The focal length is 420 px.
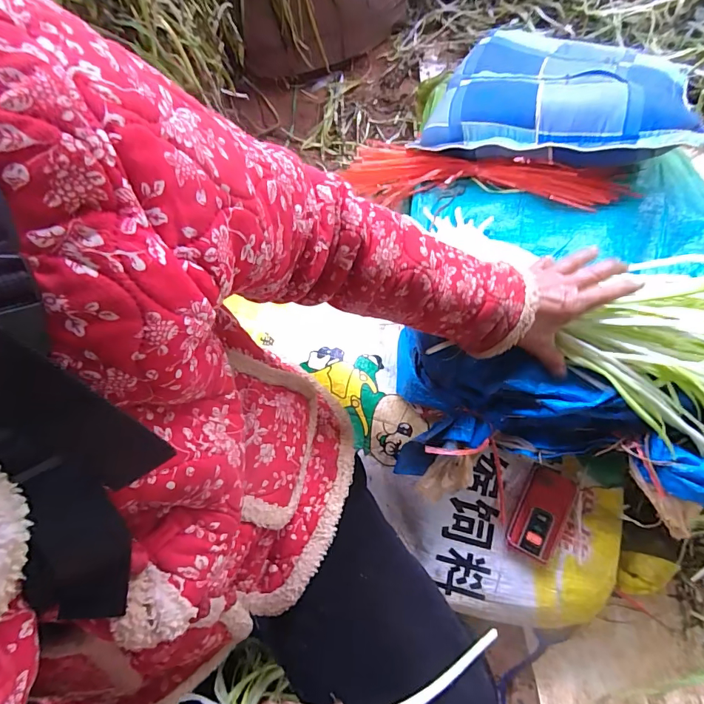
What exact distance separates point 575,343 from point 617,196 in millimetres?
270

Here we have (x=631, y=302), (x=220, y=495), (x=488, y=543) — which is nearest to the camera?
(x=220, y=495)

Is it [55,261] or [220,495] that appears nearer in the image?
[55,261]

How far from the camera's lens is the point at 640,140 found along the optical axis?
20.48 inches

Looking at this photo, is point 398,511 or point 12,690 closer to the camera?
point 12,690

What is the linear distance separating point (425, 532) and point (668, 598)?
40.1 centimetres

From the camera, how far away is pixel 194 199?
185mm

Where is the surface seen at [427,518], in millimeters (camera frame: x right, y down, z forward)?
(95, 212, 534)

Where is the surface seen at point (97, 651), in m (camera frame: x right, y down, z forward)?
(-0.179, 0.210, 0.296)

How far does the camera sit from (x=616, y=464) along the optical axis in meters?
0.528

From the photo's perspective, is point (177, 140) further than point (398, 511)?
No

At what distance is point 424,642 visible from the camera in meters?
0.350

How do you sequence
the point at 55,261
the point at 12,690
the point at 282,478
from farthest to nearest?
the point at 282,478 → the point at 12,690 → the point at 55,261

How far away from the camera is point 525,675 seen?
61.4 centimetres

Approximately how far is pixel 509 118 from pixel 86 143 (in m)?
0.591

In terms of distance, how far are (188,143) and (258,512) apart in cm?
28.8

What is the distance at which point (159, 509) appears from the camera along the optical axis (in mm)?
252

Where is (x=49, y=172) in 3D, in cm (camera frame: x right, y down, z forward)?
(-10.3, -6.1, 14.3)

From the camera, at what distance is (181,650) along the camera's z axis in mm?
339

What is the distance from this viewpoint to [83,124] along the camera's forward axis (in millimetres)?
146

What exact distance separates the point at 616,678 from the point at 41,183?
2.713ft

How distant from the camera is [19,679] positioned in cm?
18.1

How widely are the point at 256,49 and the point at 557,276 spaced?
88.8 cm
